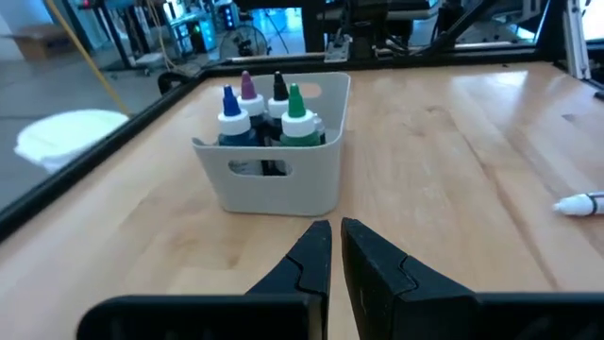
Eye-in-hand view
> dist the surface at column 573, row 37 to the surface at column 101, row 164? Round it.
About 80 centimetres
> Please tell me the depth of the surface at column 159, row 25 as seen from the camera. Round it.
About 367 centimetres
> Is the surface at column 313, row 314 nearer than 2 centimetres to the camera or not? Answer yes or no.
No
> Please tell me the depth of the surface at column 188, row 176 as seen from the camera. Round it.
About 38 centimetres
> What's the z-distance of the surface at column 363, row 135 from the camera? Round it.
About 42 centimetres
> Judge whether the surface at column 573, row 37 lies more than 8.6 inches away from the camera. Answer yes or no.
Yes
